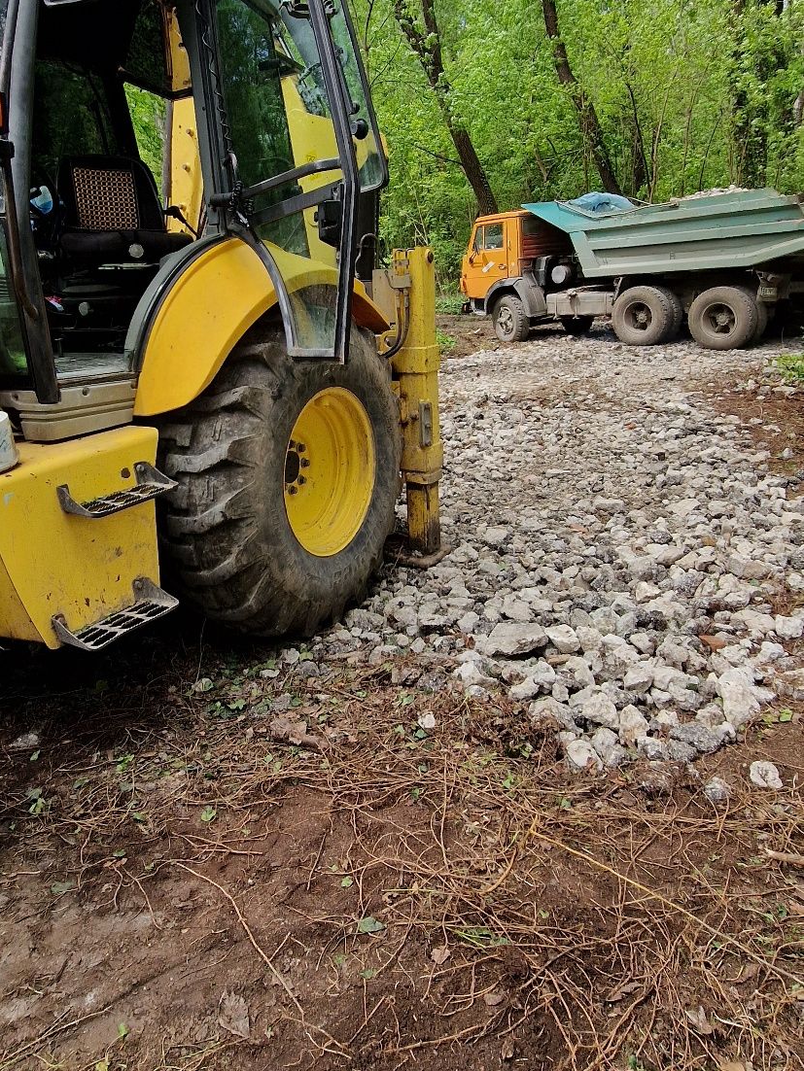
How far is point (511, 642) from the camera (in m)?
3.12
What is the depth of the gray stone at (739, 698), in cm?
272.3
